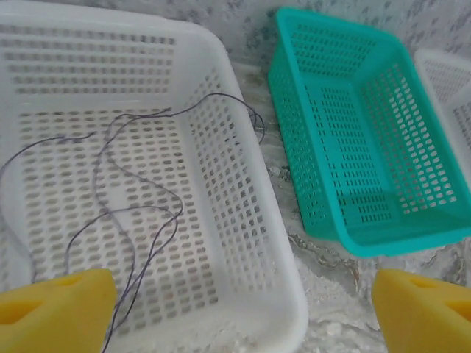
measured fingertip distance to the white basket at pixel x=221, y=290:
25.4 cm.
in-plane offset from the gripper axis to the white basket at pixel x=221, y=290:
2.3 cm left / 18.7 cm down.
